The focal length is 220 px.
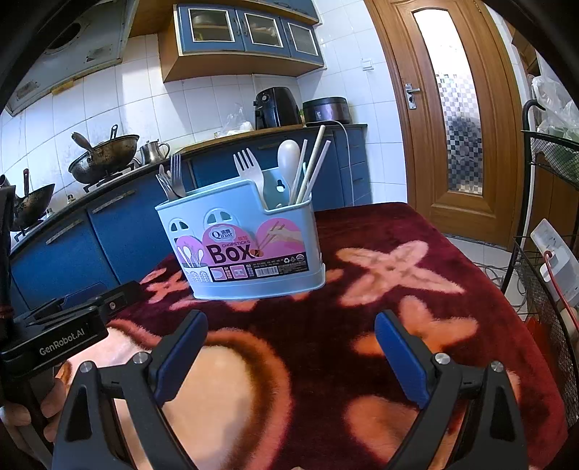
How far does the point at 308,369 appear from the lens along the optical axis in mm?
156

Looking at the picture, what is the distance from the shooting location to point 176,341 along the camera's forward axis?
81 millimetres

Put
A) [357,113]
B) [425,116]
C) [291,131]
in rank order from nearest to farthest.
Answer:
[291,131] < [425,116] < [357,113]

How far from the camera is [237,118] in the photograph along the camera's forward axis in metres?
1.013

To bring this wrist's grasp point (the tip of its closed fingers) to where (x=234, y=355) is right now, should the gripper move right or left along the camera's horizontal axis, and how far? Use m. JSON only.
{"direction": "left", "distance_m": 0.052}

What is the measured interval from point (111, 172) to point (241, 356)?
0.885 metres

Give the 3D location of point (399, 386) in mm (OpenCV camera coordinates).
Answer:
(77, 95, 121)

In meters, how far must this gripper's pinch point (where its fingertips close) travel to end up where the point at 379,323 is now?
0.051

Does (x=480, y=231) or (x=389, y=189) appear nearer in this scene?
(x=480, y=231)

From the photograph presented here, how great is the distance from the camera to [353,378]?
139 mm

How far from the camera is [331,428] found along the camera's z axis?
0.351 ft

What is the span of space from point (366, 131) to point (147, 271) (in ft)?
5.103

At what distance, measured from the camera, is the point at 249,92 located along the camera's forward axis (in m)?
1.219

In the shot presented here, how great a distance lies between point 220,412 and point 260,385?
4.0cm

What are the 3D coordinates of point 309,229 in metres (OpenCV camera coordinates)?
(0.021, -0.023, 0.233)

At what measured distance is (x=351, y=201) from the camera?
4.539 feet

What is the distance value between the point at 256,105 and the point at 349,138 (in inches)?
24.32

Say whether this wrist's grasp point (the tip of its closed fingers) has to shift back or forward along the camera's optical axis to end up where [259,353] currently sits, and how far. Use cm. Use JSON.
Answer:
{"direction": "forward", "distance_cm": 5.0}

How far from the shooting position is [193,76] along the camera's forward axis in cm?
91.4

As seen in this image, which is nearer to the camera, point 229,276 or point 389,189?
point 229,276

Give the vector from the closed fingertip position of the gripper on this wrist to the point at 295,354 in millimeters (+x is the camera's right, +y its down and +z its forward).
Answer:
(4, 51, 43)

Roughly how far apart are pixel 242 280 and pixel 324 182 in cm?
101.1

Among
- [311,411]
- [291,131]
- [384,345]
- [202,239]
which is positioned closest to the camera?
[384,345]

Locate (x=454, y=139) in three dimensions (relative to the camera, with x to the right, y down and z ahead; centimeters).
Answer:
(101.1, -68.8, 95.7)

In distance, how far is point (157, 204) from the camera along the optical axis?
0.605m

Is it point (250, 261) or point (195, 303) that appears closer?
point (250, 261)

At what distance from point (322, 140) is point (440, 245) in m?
1.002
